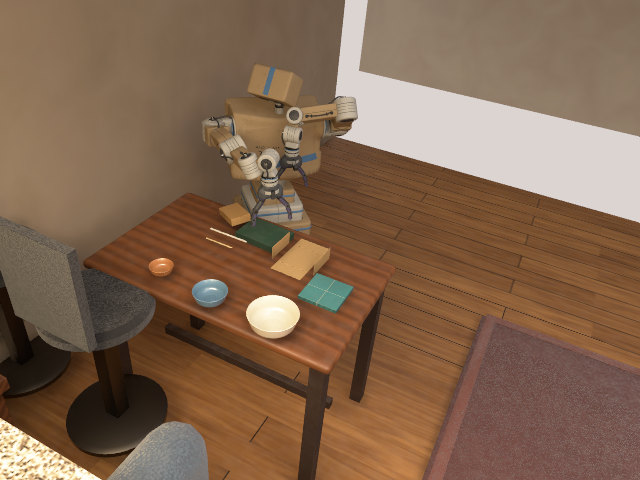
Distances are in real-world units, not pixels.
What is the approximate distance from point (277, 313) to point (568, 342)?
70.68 inches

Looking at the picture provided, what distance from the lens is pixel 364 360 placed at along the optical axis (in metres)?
2.172

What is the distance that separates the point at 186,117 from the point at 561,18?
403.8 cm

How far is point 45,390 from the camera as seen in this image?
2.236 meters

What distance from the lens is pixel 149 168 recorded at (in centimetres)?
257.3

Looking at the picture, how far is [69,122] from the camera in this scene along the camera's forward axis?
206.3 centimetres

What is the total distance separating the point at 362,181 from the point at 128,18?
85.56 inches

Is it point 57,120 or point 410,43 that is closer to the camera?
point 57,120

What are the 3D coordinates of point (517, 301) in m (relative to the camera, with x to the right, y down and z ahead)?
(1.101, 0.343, 2.980)

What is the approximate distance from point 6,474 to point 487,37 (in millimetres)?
5568

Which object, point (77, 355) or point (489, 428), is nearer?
point (489, 428)

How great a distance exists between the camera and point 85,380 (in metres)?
2.294

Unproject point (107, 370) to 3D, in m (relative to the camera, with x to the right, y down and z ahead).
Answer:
(-0.725, 0.446, 1.824)

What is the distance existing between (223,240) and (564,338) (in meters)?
1.870

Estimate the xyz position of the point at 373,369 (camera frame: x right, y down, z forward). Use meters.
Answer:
(0.249, 0.602, 2.482)

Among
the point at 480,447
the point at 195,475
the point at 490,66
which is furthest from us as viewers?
the point at 490,66

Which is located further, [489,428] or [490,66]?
[490,66]

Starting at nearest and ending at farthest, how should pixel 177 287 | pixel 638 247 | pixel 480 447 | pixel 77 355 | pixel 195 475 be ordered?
pixel 195 475
pixel 177 287
pixel 480 447
pixel 77 355
pixel 638 247

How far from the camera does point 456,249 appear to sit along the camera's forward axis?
3.351 metres

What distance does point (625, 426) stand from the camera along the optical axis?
230.1 cm

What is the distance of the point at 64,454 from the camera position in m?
2.009

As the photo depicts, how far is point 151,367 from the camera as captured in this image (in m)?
2.382

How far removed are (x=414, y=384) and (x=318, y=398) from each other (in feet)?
2.993
